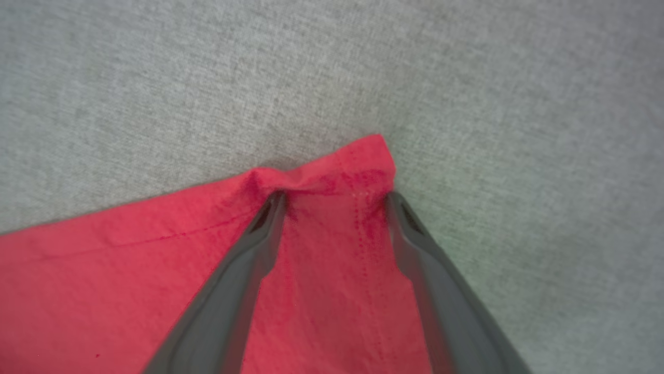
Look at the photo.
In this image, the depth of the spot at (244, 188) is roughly 9.4 centimetres.
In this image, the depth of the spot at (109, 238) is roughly 9.7 centimetres.
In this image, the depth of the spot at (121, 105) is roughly 8.7 centimetres.
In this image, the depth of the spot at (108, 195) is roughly 9.4 centimetres.
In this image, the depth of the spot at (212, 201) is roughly 9.4 centimetres.
